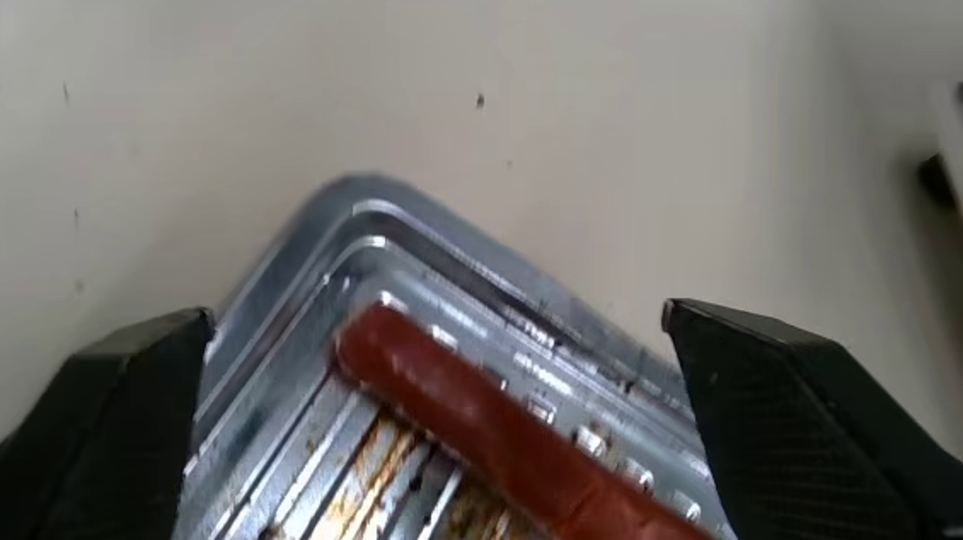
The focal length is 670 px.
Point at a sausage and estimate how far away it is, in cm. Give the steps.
Pixel: (585, 508)
Edge pixels: (517, 507), (566, 439)
Span in the image = √((566 − 517)² + (507 − 439)²) = 84 px
Real span ≈ 1.9 cm
Depth = focal length × real span / span in the image = 670 × 1.9 / 84 = 15.2 cm
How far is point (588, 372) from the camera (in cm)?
17.1
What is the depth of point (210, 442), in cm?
13.7
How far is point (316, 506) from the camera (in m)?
0.141
